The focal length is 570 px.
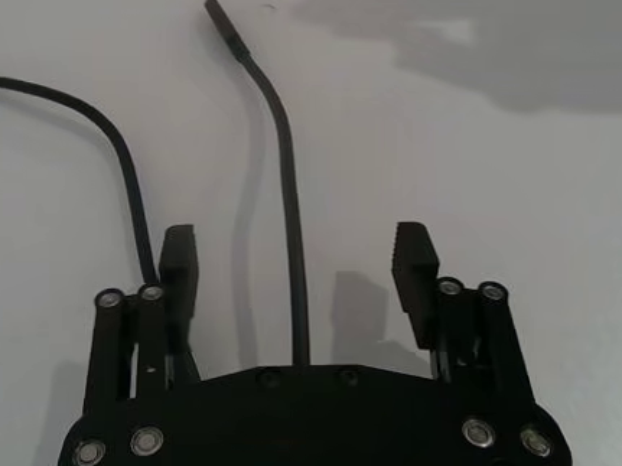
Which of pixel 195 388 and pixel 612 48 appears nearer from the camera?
pixel 195 388

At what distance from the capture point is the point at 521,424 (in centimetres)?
10.7

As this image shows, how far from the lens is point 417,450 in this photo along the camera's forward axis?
0.101 meters

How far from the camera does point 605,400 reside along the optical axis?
16.5 cm

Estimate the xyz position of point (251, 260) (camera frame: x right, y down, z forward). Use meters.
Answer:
(-0.020, 0.009, 0.192)

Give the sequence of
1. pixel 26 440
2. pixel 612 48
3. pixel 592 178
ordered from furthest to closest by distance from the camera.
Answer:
pixel 612 48
pixel 592 178
pixel 26 440

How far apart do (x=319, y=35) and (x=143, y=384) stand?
0.581 ft

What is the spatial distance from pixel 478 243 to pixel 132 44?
0.563 ft

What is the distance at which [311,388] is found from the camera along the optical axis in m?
0.113

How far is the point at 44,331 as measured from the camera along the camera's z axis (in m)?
0.182

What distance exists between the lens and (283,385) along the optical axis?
11.3 cm

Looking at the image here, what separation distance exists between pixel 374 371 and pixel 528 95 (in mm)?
150

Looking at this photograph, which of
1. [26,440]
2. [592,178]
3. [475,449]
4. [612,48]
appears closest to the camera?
[475,449]

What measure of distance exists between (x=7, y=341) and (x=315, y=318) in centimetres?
10.0

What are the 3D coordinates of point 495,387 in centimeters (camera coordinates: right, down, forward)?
(3.9, 3.3, 12.5)

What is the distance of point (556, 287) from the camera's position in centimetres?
18.2

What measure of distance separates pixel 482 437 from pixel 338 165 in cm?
12.3

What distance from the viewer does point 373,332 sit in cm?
17.8

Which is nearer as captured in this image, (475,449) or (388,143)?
(475,449)

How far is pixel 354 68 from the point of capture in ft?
0.767

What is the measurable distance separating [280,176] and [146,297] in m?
0.081

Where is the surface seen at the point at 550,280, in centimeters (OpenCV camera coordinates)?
(7.5, 1.5, 18.4)

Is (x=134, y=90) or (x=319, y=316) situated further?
(x=134, y=90)
